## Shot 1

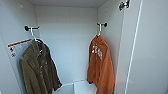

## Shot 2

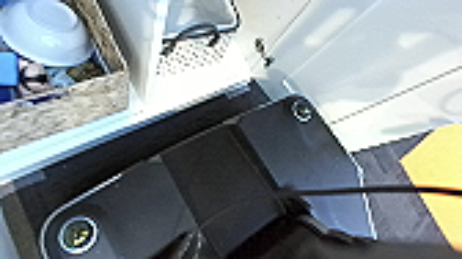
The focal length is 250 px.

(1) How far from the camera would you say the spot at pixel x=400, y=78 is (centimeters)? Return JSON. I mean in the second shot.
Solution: {"value_cm": 53.1}
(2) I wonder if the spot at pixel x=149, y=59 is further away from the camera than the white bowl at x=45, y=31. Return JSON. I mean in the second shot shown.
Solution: {"value": false}
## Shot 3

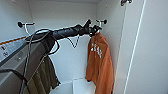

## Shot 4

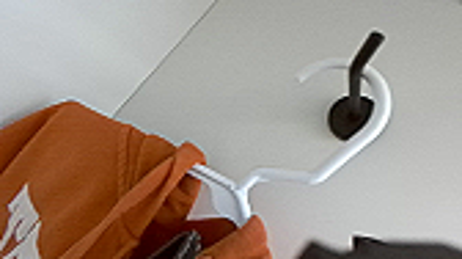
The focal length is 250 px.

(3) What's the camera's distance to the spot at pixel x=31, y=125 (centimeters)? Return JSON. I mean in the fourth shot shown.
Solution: {"value_cm": 27.5}
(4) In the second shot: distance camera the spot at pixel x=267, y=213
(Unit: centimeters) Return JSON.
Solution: {"value_cm": 52.6}
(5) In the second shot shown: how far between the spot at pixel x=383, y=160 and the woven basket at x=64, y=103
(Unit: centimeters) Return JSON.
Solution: {"value_cm": 111.2}
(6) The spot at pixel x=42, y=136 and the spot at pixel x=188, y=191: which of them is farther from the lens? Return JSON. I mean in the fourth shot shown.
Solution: {"value": "spot at pixel x=42, y=136"}
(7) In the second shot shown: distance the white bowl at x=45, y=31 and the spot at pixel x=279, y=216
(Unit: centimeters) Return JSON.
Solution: {"value_cm": 65.4}
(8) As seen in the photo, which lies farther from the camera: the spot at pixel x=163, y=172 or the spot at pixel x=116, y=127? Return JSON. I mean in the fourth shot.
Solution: {"value": "spot at pixel x=116, y=127"}
